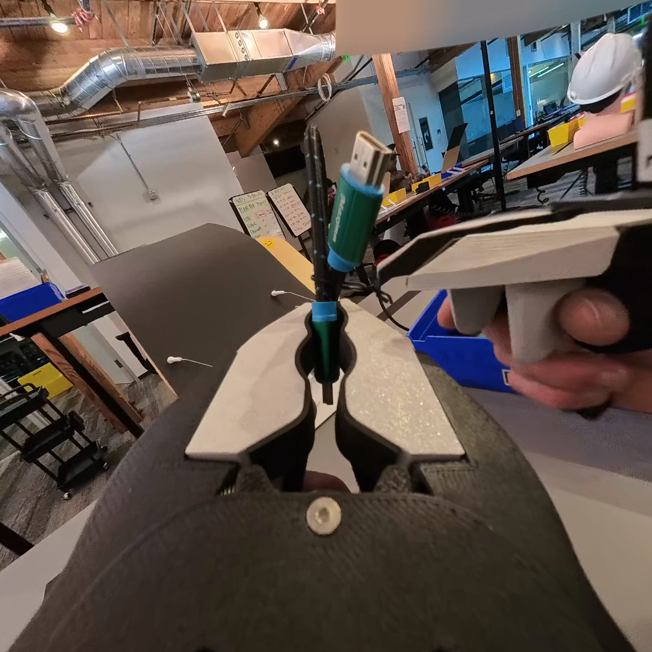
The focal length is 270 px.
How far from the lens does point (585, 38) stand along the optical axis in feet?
16.382

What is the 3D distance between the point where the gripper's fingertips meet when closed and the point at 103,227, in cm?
476.9

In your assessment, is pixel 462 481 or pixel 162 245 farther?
pixel 162 245

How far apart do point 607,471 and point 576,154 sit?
160.4 centimetres

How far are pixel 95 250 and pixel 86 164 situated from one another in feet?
3.561

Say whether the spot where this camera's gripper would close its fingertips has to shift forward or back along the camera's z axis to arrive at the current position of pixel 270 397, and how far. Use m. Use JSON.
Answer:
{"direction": "back", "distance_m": 0.066}

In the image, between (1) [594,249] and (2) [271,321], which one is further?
(2) [271,321]

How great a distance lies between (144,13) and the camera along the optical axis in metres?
2.904

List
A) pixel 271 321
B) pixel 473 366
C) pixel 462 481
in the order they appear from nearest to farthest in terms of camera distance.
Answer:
pixel 462 481
pixel 473 366
pixel 271 321

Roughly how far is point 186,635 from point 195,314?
479 mm

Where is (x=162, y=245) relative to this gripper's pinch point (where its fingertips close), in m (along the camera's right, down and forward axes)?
(-0.364, -0.168, 0.467)

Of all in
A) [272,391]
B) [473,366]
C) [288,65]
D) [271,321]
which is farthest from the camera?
[288,65]

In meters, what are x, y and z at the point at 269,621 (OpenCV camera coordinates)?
(-0.008, 0.041, 0.038)

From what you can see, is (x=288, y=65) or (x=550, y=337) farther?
(x=288, y=65)

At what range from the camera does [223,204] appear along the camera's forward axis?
14.802 ft

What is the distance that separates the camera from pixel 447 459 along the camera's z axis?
62 mm

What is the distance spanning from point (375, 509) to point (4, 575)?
80.8cm

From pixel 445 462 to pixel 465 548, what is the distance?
0.018 meters

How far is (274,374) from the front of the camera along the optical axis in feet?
0.276

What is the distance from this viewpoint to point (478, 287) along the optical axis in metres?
0.140

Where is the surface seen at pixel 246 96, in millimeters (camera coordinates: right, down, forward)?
(-1357, -3886, 4641)

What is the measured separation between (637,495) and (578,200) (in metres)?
0.284

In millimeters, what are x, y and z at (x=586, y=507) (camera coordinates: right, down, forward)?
(240, 167, 252)

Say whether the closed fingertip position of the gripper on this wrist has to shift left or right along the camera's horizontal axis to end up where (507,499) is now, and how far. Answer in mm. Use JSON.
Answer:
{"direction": "right", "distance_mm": 36}

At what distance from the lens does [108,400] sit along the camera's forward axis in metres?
1.673

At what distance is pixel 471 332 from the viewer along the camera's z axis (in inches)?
5.93

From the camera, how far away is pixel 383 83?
383.3cm
